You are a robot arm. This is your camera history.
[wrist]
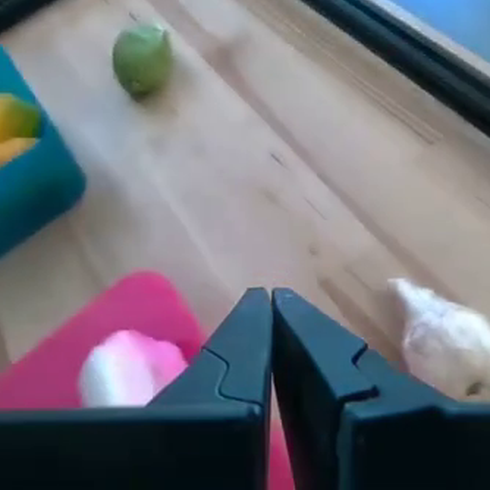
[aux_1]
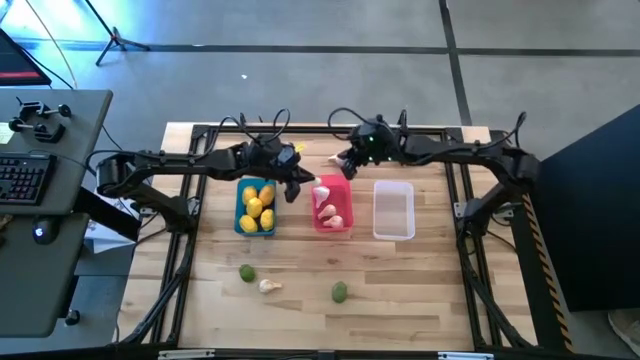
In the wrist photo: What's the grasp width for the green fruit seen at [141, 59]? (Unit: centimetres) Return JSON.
{"result_cm": 4.5}
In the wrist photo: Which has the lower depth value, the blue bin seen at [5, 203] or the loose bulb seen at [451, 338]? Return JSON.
{"result": "loose bulb"}
